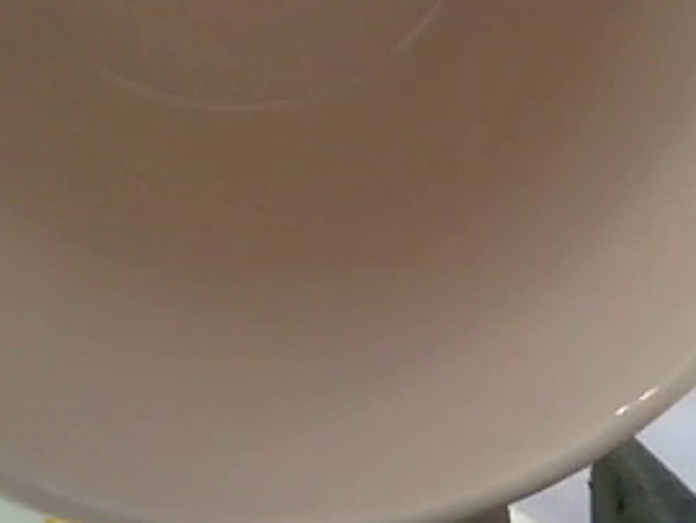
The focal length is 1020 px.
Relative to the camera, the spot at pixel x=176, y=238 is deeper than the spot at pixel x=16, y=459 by 3.0 centimeters.
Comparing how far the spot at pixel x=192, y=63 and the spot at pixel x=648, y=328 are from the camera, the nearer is the spot at pixel x=648, y=328.
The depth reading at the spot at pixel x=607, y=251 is 10.4 centimeters.
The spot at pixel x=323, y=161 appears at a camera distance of 12.7 centimeters.
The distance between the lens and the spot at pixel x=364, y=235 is 11.9 centimeters.
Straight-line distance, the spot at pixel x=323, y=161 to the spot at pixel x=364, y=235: 1.3 centimeters.
